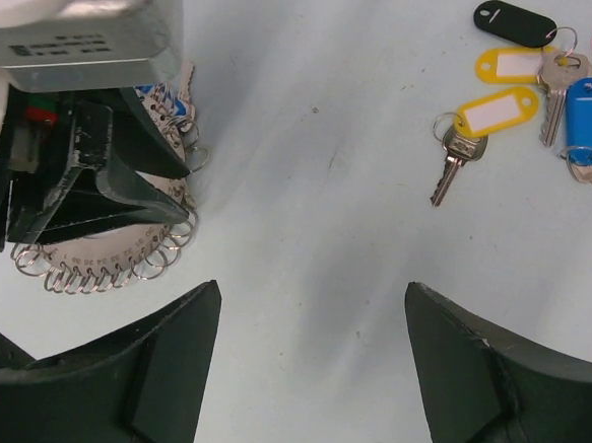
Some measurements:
From which side of the photo should a sideways-moving cover start so that the blue-tagged key at pixel (589, 95) stays visible longer than the yellow-tagged key at pixel (491, 114), left or right?
Left.
Would a person facing the camera need to reach to their left to get the small silver key at pixel (463, 149)?
Yes.
If the gripper moved a little to the right in this view, would it get closer to the blue-tagged key at pixel (589, 95)?
Yes.
